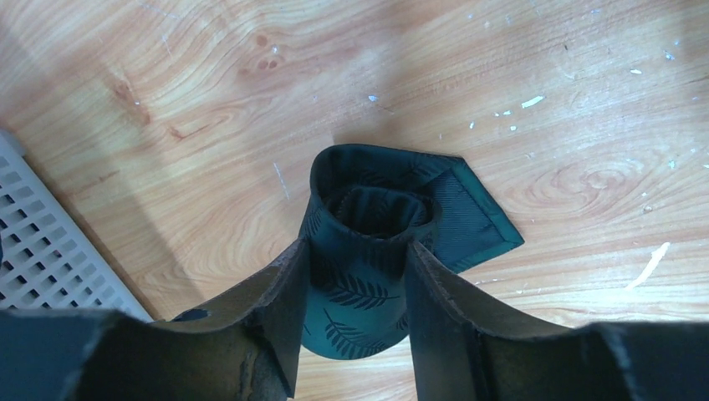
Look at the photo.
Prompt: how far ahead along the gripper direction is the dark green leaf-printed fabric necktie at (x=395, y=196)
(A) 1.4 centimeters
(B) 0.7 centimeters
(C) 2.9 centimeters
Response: (C)

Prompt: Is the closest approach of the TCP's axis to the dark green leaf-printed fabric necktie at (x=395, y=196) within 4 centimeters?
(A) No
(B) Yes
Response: (B)

